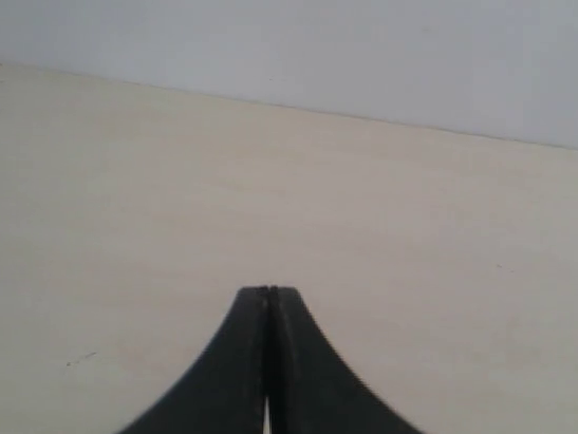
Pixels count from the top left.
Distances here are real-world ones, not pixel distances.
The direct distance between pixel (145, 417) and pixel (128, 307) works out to 30 centimetres.
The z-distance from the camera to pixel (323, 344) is 9 centimetres.
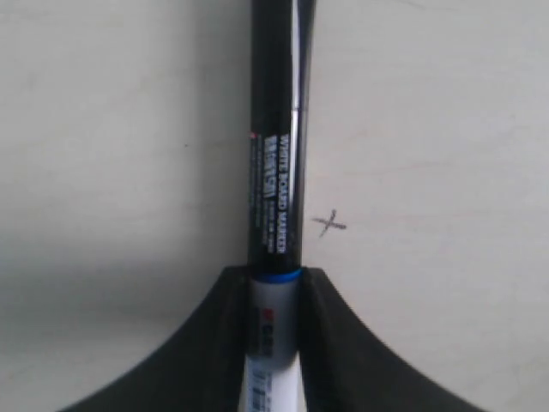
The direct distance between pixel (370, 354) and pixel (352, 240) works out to 5 centimetres.
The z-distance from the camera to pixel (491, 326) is 13 centimetres.
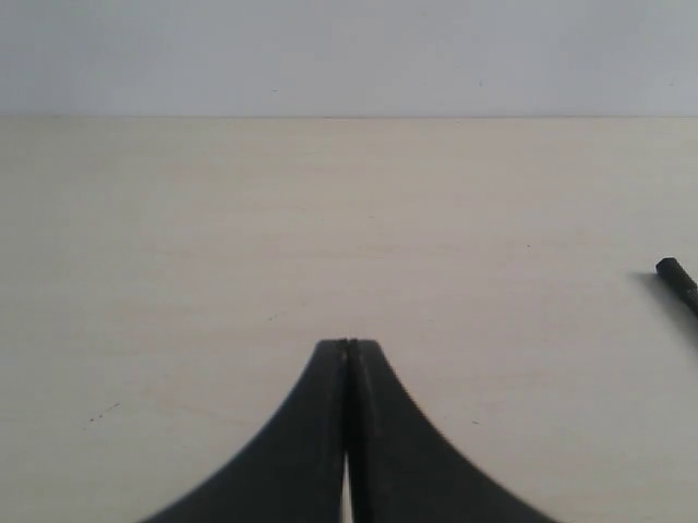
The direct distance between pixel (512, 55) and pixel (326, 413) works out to 64 centimetres.
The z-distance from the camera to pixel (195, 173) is 54 centimetres.
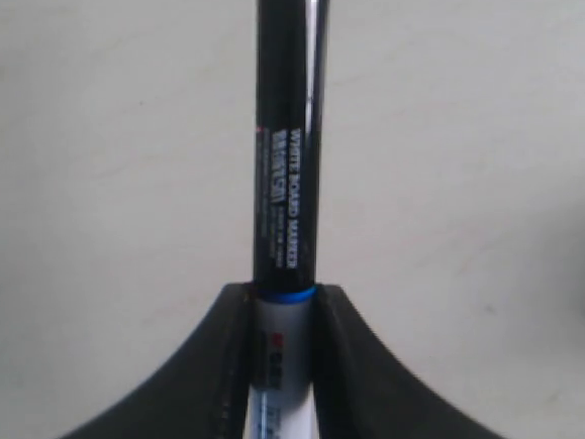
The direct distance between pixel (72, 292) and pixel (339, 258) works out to 10 centimetres.
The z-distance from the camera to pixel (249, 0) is 15 centimetres.
